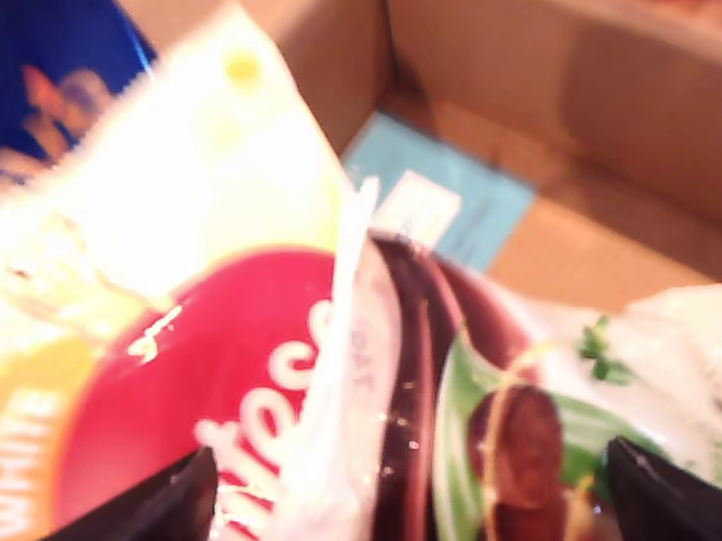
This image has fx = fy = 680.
| the surface at [86, 408] z-depth | 12.6 centimetres |
| distance from the surface at [470, 53] to the surface at [195, 126] | 9.7 centimetres |
| the surface at [462, 174] compared to the surface at [606, 43], nearer | the surface at [606, 43] |
| the surface at [470, 53] z distance from camera | 20.9 centimetres |
| the surface at [379, 475] camera depth | 12.2 centimetres |
| camera depth of the surface at [588, 0] | 16.9 centimetres |
